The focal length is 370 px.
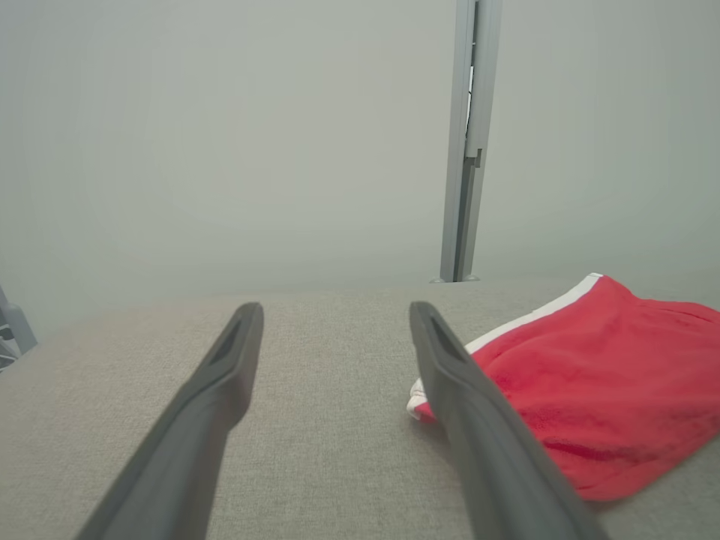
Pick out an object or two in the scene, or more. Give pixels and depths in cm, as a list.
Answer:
- garment (613, 375): 25.1 cm

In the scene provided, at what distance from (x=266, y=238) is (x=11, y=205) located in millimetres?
517

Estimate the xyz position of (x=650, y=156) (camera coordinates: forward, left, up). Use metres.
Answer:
(0.726, -0.561, 0.220)

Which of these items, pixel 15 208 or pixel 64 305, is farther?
pixel 64 305

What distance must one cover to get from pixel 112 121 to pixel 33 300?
464 millimetres

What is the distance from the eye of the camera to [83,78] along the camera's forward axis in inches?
24.42

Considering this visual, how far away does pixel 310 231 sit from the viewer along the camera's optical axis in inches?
29.88

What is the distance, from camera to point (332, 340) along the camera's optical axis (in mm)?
363

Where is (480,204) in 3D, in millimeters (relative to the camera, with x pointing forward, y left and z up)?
(759, -242, 131)

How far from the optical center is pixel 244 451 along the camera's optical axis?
0.241 m

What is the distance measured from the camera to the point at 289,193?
0.725 metres

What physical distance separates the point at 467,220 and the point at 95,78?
2.421ft

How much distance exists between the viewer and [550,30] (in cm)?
64.2

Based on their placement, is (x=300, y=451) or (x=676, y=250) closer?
(x=300, y=451)

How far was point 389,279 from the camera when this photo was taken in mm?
812

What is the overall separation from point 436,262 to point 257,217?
387mm

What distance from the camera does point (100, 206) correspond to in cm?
71.0
